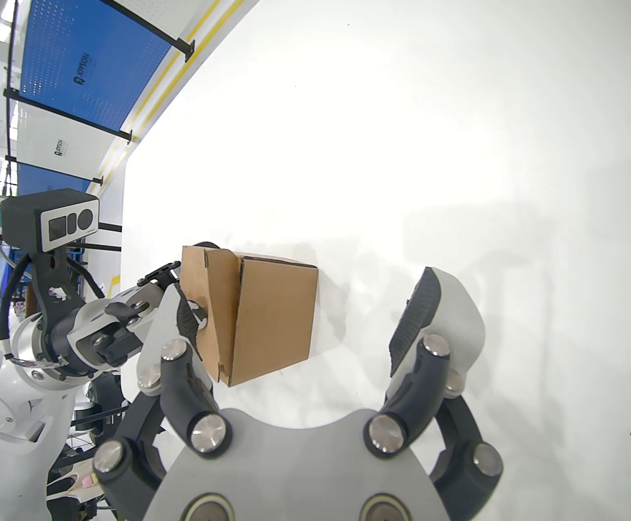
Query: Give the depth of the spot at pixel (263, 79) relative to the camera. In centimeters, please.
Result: The spot at pixel (263, 79) sits about 27.5 centimeters away.
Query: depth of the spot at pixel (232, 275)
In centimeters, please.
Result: The spot at pixel (232, 275) sits about 15.4 centimeters away.
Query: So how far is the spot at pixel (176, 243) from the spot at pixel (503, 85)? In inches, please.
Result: My estimate is 16.9 inches.
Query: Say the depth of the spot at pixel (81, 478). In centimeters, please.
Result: The camera is 106.6 centimeters from the spot at pixel (81, 478).
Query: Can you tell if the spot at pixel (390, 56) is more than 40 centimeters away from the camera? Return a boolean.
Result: false
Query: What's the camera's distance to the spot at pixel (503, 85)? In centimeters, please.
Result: Close to 13.1 centimeters.
